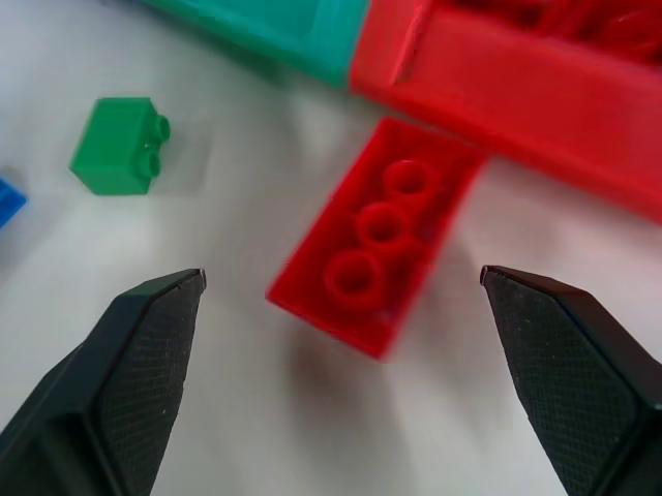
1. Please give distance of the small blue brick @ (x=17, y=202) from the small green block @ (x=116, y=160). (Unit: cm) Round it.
4
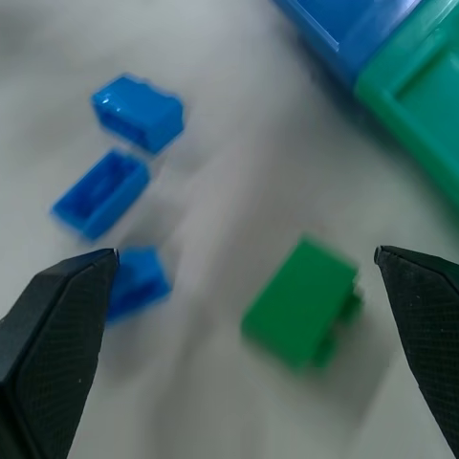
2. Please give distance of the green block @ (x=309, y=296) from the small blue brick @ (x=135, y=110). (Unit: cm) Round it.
10
